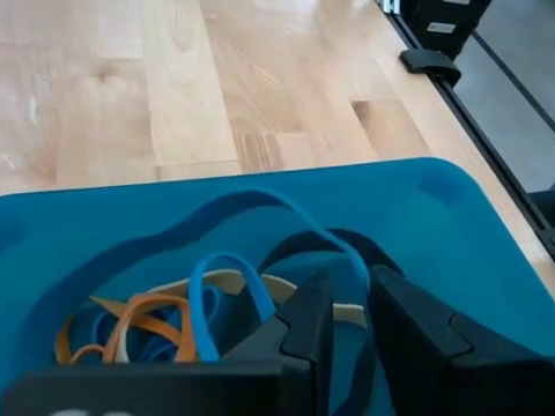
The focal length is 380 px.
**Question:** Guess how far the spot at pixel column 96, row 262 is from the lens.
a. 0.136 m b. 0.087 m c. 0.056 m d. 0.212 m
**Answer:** a

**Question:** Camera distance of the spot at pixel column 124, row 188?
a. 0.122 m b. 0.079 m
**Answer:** a

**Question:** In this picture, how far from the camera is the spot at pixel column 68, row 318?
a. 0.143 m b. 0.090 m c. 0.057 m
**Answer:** a

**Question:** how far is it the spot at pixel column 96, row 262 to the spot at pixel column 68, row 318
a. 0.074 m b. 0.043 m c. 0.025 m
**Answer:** c

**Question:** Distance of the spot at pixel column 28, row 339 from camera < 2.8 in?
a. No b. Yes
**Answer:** a

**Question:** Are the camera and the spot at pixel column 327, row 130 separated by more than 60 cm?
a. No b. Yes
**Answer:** a

